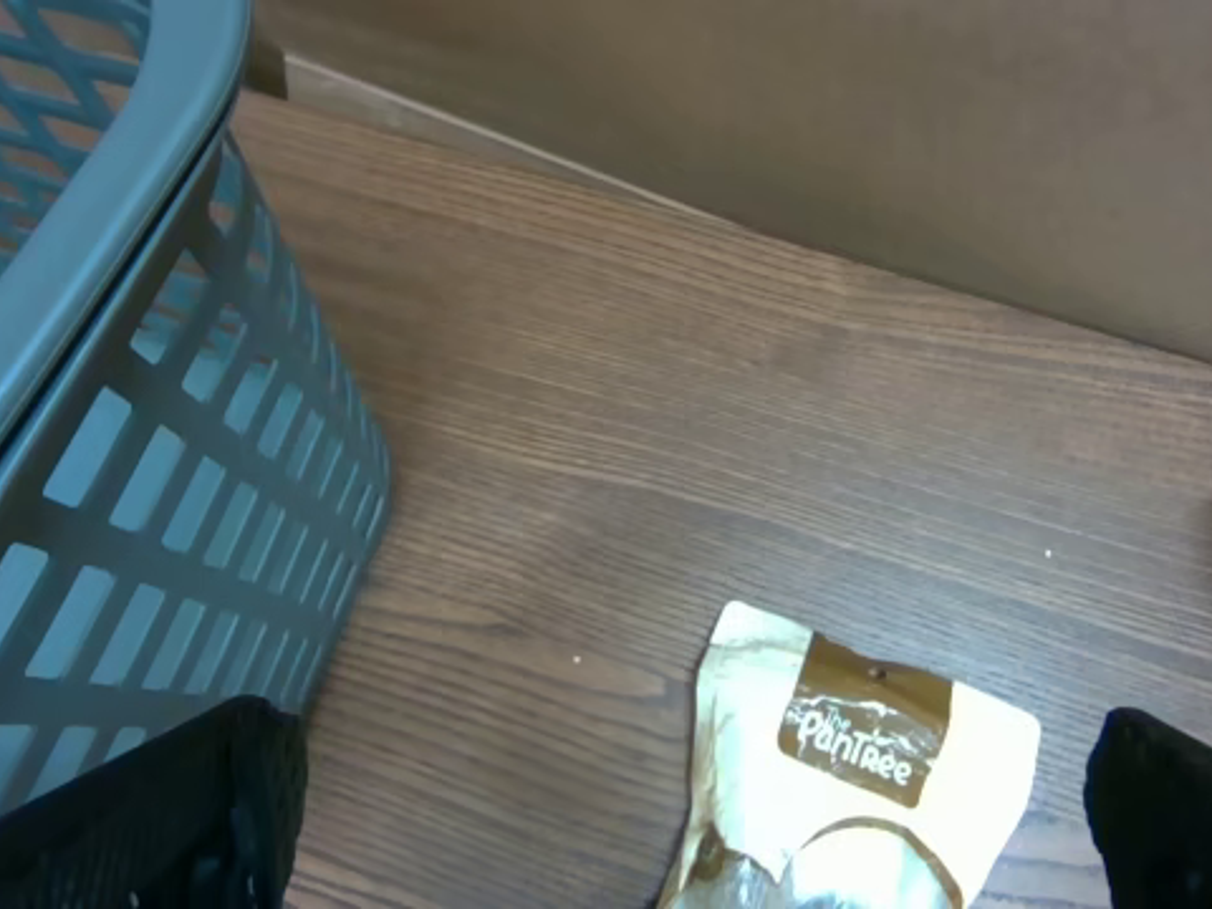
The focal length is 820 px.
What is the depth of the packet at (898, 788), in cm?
36.4
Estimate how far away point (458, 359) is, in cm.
44.7
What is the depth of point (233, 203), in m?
0.202
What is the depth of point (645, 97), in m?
0.438
